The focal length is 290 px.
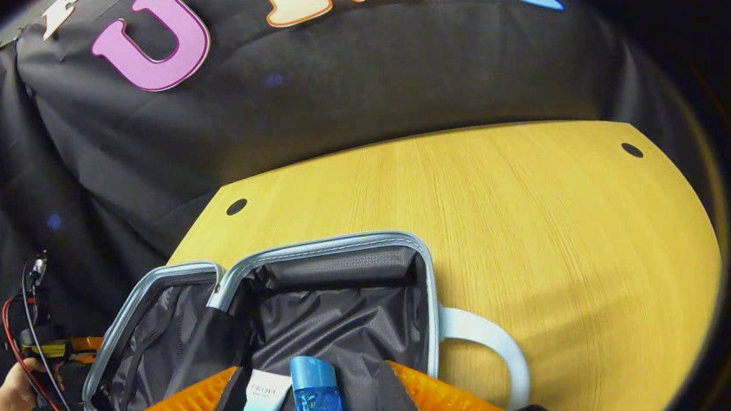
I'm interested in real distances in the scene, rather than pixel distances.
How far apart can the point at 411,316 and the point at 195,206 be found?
71.6 centimetres

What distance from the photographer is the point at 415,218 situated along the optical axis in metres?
0.406

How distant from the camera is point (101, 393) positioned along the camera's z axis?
167 mm

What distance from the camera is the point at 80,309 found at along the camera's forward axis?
0.468 meters

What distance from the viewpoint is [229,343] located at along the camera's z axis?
247 mm

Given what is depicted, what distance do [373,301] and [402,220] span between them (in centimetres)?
16.1

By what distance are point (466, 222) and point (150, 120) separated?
28.63 inches

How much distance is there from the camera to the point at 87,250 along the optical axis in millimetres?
500

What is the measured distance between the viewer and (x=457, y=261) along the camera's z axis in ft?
1.072

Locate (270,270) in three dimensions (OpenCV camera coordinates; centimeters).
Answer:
(-11.3, 8.7, 31.3)

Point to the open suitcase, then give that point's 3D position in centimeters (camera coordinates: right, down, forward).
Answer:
[325, 316], at (-4.2, 14.1, 29.0)

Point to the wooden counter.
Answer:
(577, 229)

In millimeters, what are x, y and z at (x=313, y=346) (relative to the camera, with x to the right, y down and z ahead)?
(-51, 171, 260)

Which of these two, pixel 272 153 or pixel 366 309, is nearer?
pixel 366 309

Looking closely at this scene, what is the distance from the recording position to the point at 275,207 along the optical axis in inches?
21.30

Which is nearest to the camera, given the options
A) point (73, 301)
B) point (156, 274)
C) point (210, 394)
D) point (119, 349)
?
point (210, 394)

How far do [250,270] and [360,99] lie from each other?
1.455 feet

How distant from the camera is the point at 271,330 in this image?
0.291 m

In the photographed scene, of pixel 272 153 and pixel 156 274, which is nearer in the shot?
pixel 156 274
